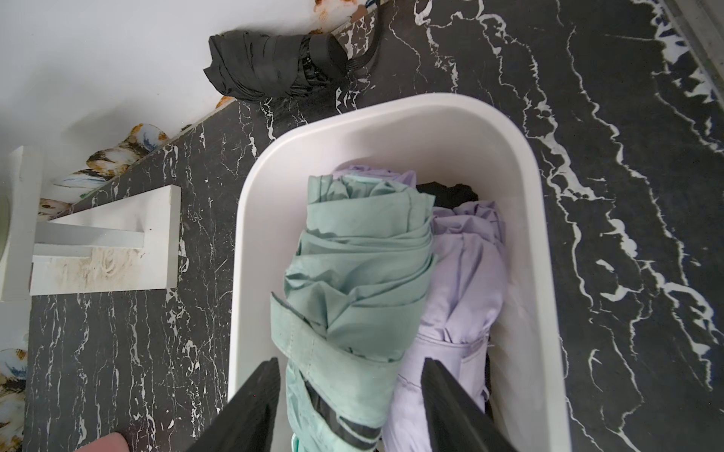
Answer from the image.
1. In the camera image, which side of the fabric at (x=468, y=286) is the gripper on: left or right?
Left
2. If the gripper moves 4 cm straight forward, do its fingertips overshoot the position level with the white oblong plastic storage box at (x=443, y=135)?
No
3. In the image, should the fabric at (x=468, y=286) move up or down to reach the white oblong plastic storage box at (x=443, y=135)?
Up
